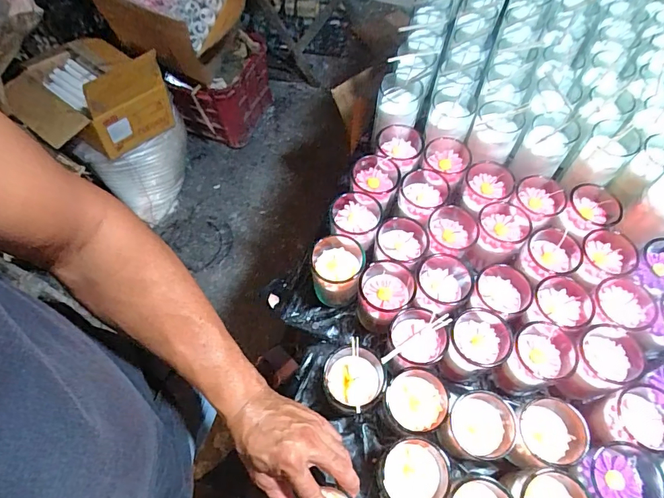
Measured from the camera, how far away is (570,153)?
65.5 cm

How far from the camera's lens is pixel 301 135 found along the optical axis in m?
1.711

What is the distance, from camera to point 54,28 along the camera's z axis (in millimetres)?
1674

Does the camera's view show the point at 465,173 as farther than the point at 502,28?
No

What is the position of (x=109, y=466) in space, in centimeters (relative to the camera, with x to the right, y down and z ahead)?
(-14.4, 14.0, 26.2)

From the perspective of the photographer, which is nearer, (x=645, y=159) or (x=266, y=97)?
(x=645, y=159)

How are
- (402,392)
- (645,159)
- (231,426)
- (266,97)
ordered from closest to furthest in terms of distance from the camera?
(231,426), (402,392), (645,159), (266,97)

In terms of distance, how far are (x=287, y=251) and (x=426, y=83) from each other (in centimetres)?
91.1

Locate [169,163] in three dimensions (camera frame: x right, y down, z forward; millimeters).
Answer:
(-587, -304, 1515)

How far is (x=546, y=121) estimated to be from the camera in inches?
25.26

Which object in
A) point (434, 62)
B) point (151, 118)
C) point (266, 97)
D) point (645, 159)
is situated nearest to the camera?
point (645, 159)

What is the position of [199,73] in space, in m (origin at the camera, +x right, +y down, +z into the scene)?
(-0.419, -0.553, 1.342)

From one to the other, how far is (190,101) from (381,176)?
1151 millimetres

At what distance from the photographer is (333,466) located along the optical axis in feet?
1.312

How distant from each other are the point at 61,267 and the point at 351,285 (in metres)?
0.315

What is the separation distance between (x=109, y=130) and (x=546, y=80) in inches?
48.98

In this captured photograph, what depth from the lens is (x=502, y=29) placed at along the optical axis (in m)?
0.781

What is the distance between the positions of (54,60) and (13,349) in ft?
4.966

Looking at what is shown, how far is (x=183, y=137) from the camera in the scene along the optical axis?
1.640 meters

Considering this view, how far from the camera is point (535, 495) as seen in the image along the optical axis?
422 mm

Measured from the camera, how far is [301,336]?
4.020 ft

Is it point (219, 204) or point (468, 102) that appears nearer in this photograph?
point (468, 102)

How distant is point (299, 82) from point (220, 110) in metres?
0.472
